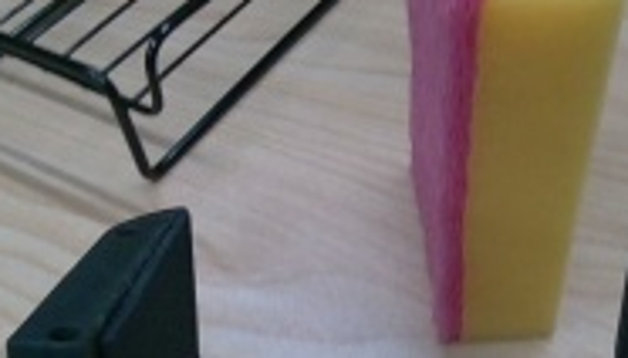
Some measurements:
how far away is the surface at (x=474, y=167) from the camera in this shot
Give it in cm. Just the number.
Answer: 14.4
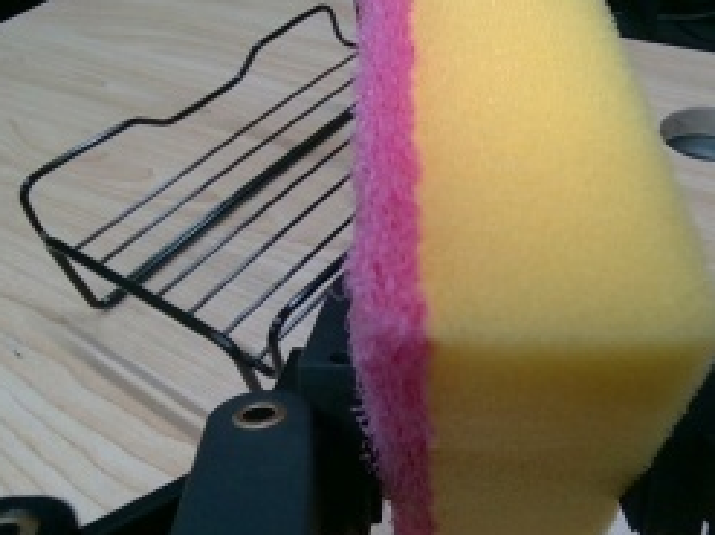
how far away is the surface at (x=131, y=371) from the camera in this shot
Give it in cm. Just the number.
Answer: 26.3
